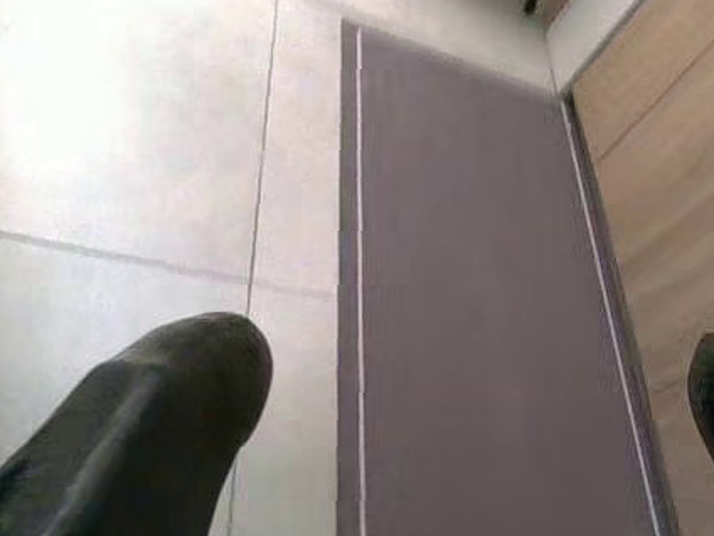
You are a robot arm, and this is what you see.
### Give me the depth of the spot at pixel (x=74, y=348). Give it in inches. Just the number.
32.1

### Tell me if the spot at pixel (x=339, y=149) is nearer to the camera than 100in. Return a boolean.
true

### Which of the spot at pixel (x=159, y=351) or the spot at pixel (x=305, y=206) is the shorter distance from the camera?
spot at pixel (x=159, y=351)

